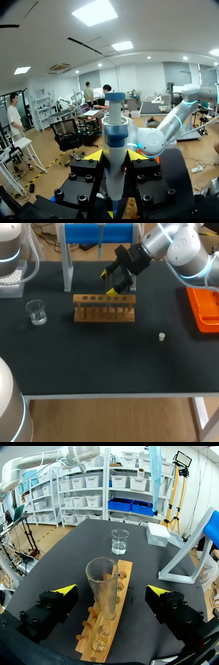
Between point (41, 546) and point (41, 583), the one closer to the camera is point (41, 583).
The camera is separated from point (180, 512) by 160.6 centimetres.
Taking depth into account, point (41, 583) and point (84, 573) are 16.3 centimetres apart.
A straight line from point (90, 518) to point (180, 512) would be 209.8 centimetres long.
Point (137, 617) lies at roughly 20.1 centimetres from the camera.
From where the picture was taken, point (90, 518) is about 195.7 centimetres away.
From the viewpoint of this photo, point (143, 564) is 34.0 centimetres away.
